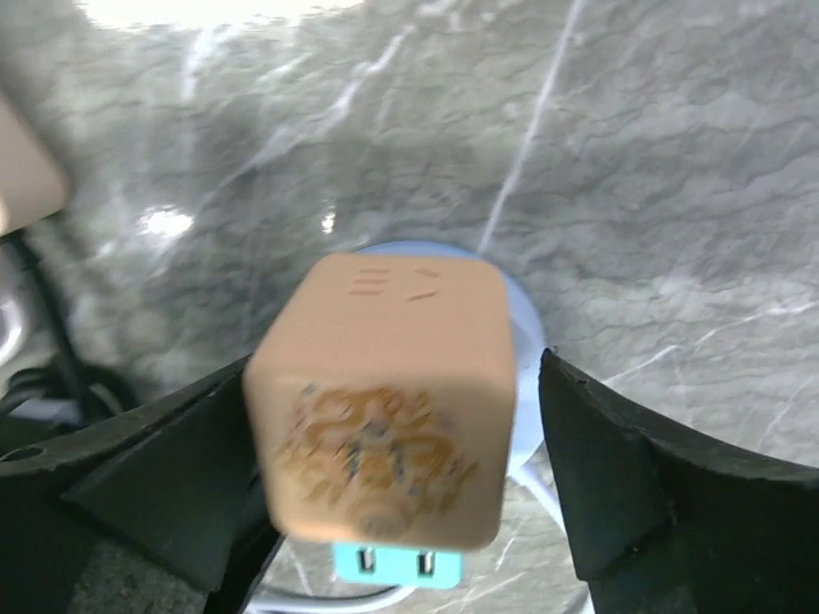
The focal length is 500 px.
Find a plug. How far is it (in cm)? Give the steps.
Position in the image: (362, 563)
Opposite edges: (334, 561), (461, 571)
Apparent size = √((461 − 334)² + (571 − 561)²) = 127 px
Real size ≈ 3.8 cm
Depth = focal length × real size ÷ apparent size = 500 × 3.8 ÷ 127 = 15.0 cm
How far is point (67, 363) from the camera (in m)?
0.192
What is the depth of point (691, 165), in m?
0.158
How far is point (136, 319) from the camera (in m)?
0.204
